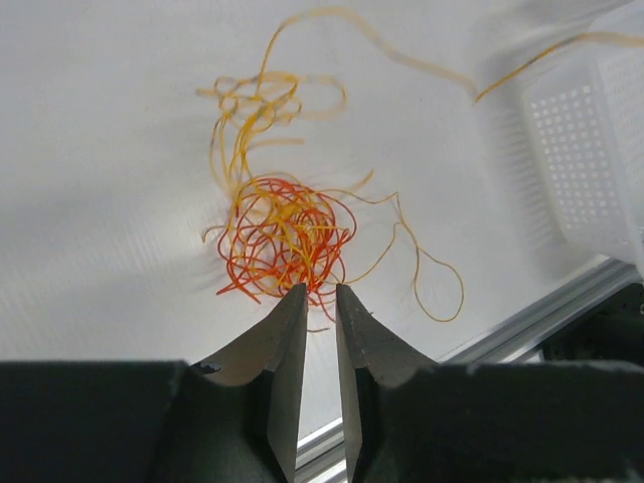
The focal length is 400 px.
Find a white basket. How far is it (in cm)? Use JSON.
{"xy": [582, 105], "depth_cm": 36.8}
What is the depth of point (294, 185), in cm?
33.8
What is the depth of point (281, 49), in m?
0.332
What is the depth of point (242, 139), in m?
0.320
